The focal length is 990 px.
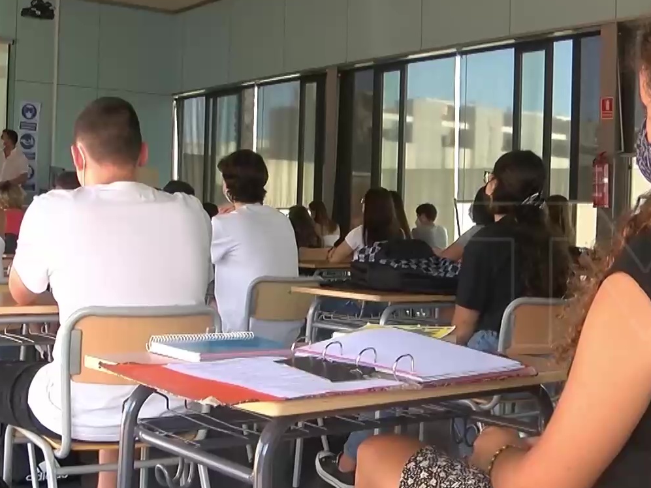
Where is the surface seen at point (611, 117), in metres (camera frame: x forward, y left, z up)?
(7.11, -2.04, 0.90)

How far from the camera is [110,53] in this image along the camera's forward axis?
37.8 feet

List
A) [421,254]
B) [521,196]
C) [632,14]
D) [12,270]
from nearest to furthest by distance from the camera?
1. [12,270]
2. [521,196]
3. [421,254]
4. [632,14]

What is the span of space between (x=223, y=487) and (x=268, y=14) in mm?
7758

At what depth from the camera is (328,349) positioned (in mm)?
1517

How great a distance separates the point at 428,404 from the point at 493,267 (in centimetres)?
138

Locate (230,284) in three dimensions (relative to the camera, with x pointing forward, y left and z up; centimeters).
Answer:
(353, 34, -14)

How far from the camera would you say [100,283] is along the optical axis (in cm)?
214

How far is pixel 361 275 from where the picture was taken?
3.49 metres

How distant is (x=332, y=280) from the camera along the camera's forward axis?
3.66m

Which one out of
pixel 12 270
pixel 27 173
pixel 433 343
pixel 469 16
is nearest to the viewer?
pixel 433 343

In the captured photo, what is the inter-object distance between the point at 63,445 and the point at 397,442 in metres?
0.89

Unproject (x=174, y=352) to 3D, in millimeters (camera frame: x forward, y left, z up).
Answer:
(1525, 235, -169)

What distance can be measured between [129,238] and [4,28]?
955cm

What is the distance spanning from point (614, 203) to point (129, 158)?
518 centimetres

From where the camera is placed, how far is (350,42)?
9.30 metres

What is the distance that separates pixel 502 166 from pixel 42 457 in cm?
183

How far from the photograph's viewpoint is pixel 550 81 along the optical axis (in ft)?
25.3

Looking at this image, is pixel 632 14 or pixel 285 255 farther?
pixel 632 14

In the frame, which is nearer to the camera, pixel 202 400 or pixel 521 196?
pixel 202 400

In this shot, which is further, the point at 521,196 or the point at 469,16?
the point at 469,16

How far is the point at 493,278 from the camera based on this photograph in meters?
2.90

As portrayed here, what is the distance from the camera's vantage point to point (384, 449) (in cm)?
143
